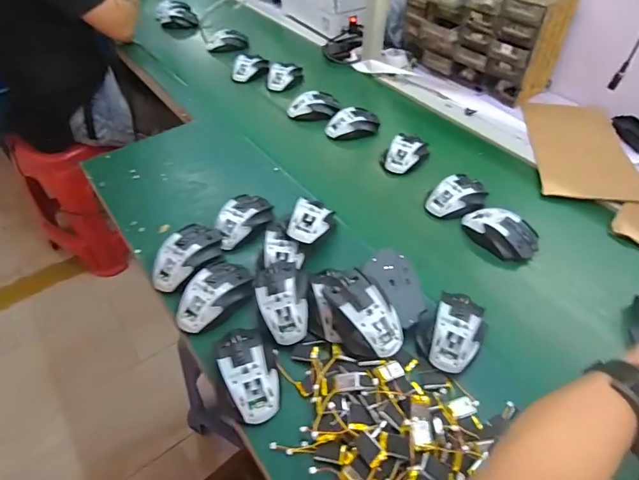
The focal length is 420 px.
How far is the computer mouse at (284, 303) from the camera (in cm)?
54.7
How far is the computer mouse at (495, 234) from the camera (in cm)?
65.9
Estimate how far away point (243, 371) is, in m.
0.469
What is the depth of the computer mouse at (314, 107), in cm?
92.4
